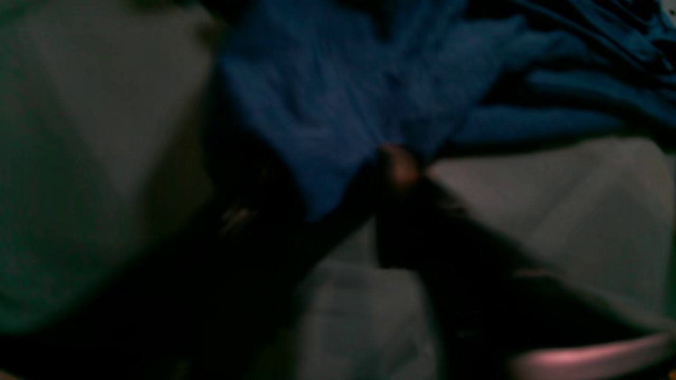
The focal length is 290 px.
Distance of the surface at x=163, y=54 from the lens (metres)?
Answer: 0.131
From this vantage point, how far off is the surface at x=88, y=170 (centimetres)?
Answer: 11.5
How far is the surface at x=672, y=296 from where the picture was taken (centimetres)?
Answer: 20.5
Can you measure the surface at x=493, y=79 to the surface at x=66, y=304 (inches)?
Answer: 9.0
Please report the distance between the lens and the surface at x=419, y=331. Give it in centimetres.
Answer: 14.4
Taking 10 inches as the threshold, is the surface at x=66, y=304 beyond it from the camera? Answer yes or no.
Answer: no
